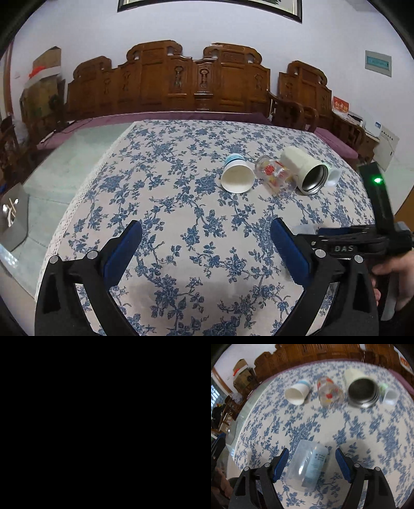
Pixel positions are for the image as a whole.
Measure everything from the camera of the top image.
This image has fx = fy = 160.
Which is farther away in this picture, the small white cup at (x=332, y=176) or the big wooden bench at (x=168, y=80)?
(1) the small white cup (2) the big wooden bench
(2)
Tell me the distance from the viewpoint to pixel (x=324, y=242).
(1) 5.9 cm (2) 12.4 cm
(2)
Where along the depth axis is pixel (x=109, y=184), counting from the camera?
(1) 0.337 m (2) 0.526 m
(1)
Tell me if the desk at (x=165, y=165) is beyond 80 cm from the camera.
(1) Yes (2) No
(2)
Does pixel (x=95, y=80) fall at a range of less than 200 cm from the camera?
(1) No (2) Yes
(2)
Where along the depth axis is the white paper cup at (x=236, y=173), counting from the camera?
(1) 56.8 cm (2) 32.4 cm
(2)
